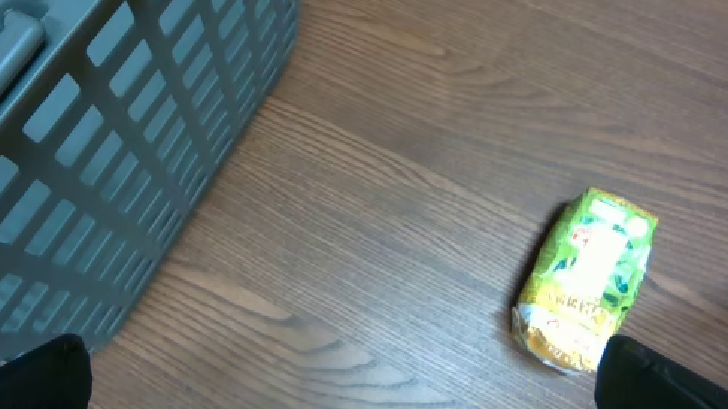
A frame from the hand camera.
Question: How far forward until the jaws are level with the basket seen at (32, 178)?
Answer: around 8.9 centimeters

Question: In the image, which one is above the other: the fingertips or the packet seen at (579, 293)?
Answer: the packet seen at (579, 293)

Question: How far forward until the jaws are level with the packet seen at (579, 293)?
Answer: around 20.9 centimeters

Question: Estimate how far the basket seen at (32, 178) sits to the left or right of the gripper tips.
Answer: 11.1 centimeters to the left

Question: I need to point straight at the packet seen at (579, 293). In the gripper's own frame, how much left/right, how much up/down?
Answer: 17.6 centimeters to the right, then 14.5 centimeters down

